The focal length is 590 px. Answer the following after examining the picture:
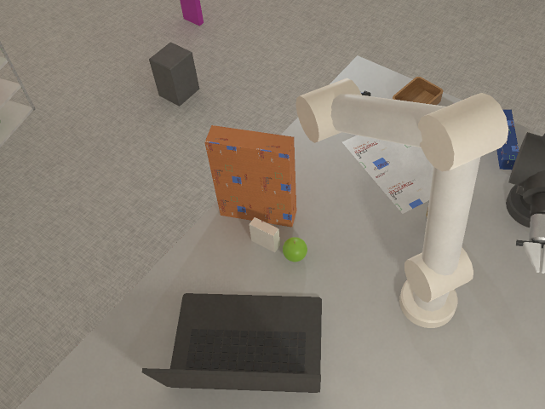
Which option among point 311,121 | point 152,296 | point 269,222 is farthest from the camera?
point 269,222

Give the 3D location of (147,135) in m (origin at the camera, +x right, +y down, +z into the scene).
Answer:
(-0.572, -0.319, 2.730)

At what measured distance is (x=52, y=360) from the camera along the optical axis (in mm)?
2104

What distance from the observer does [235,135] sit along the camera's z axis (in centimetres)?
134.7

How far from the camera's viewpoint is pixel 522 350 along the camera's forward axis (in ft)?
4.28

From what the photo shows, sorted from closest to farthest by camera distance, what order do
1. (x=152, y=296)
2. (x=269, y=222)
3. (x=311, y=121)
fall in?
(x=311, y=121) → (x=152, y=296) → (x=269, y=222)

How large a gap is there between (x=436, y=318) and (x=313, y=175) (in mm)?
528

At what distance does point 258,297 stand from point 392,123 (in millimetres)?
577

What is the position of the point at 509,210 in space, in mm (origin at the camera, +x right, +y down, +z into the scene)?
(617, 14, 1513)

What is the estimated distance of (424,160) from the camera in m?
1.65

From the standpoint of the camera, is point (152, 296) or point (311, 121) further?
point (152, 296)

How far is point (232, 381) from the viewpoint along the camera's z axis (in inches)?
45.89

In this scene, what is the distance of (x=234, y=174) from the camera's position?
141.0cm

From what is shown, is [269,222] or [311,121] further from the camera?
[269,222]

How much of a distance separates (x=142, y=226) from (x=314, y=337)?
1273mm

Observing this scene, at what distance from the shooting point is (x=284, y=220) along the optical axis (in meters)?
1.52

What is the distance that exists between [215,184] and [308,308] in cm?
37.7

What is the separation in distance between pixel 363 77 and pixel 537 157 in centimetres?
85.6

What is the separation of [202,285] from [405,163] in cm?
66.0

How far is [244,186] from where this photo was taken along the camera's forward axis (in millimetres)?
1439

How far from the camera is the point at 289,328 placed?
1.36m

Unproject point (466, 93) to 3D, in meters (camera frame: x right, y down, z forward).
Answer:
(0.926, -0.532, 2.786)
